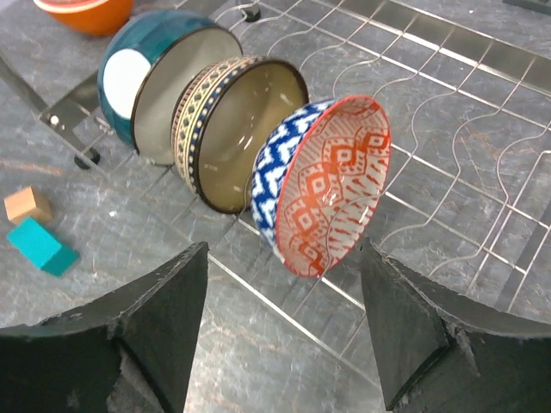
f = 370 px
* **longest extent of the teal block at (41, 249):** 5.5 cm
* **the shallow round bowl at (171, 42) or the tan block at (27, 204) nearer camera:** The shallow round bowl
